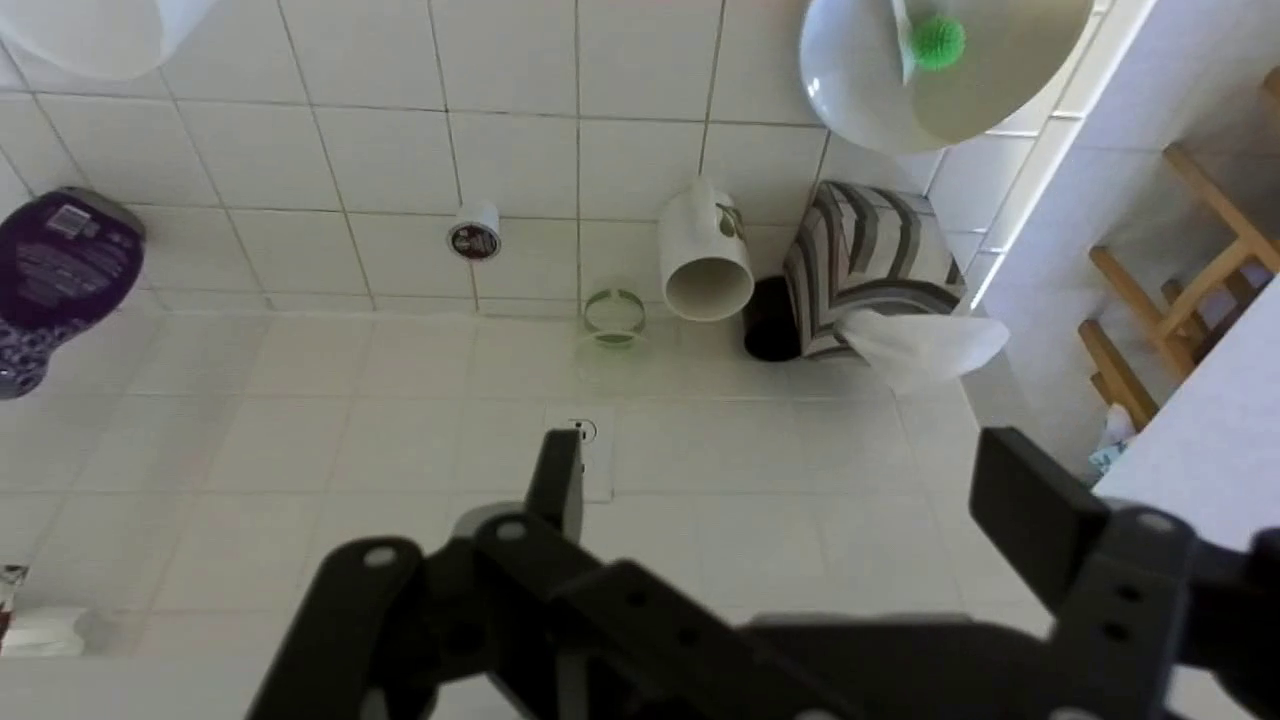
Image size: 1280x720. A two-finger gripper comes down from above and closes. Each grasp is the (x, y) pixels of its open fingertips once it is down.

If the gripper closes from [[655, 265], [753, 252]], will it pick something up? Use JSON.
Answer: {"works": true}

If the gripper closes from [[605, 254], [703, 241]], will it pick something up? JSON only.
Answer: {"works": false, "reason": "finger_hits_object"}

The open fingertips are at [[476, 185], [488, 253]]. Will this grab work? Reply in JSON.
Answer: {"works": true}

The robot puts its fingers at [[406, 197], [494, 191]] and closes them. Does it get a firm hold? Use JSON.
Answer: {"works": false, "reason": "slips"}

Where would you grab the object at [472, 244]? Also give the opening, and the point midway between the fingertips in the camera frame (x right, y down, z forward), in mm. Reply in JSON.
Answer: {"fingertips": [[440, 212], [513, 228]], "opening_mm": 67, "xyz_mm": [-156, -134, 686]}

